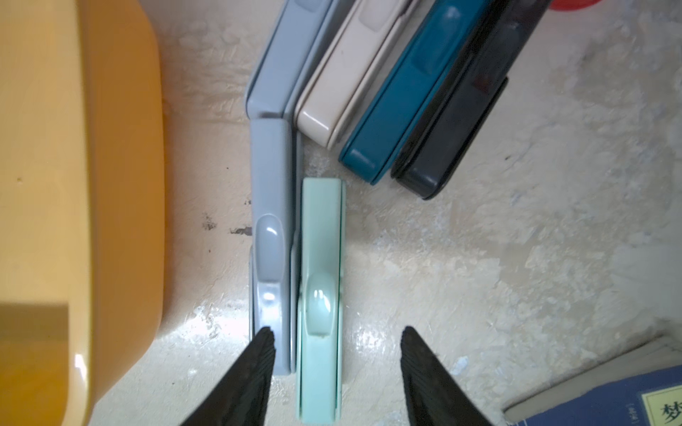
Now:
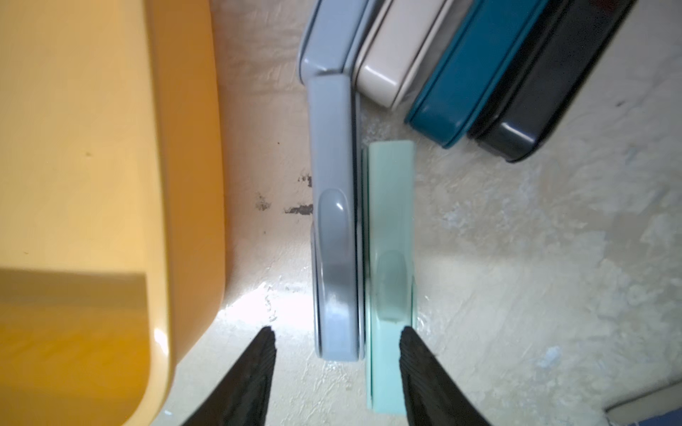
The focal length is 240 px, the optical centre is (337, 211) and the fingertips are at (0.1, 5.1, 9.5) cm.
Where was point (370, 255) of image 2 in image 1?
[302, 275]
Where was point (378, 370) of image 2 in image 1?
[307, 383]
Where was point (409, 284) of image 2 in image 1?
[335, 301]
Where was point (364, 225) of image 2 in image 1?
[299, 248]
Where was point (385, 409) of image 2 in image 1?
[313, 420]
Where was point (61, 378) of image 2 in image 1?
out of view
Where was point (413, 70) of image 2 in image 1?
[343, 119]
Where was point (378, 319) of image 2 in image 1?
[307, 334]
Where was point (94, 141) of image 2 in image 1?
[29, 167]
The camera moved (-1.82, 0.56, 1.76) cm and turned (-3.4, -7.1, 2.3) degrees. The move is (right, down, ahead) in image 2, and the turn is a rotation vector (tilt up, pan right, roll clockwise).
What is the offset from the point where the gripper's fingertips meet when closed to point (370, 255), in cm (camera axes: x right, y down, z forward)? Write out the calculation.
In image 1: (302, 275)
Lens distortion: small
Without the rotation = (302, 275) rotated by (3.4, 7.1, -2.3) degrees = (335, 260)
Shift in x = 335 - 370 = -35 px
Pixels from centre = 335 - 337 = -2 px
Depth = (focal length * move right - pixels from centre * move ahead) / shift = (240 * (-1.82) - (-2) * 1.76) / (-35) = (-436.8 - (-3.52)) / (-35) = -433.28 / (-35) = 12.4 cm
Right of the camera ≈ 1.7 cm
Down from the camera ≈ 2.1 cm
From the fingertips = (right, down, depth) - fingertips = (1.7, 2.1, 12.4) - (0.1, 5.1, 9.5) = (1.6, -3.0, 2.9) cm
Would the fingertips close on that exact spot? no
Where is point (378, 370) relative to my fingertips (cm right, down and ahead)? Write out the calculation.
In image 1: (307, 383)
Lens distortion: small
Without the rotation = (307, 383) rotated by (3.4, 7.1, -2.3) degrees = (344, 362)
Shift in x = 344 - 378 = -34 px
Pixels from centre = 344 - 337 = 7 px
Depth = (focal length * move right - pixels from centre * move ahead) / shift = (240 * (-1.82) - 7 * 1.76) / (-34) = (-436.8 - 12.32) / (-34) = -449.12 / (-34) = 13.2 cm
Right of the camera ≈ 2.3 cm
Down from the camera ≈ 8.2 cm
From the fingertips = (right, down, depth) - fingertips = (2.3, 8.2, 13.2) - (0.1, 5.1, 9.5) = (2.2, 3.1, 3.7) cm
Would the fingertips close on that exact spot? no
